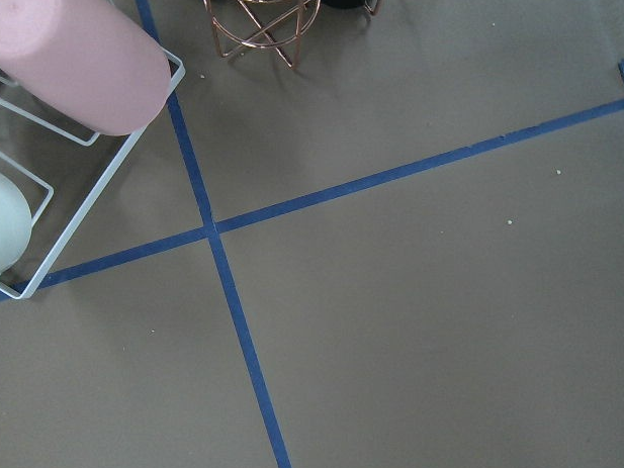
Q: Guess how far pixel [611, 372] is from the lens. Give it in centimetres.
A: 40.1 centimetres.
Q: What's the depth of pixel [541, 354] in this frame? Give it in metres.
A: 0.397 metres.
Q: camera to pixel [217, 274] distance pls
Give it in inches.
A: 15.0 inches.
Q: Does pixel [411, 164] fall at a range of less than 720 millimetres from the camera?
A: Yes.
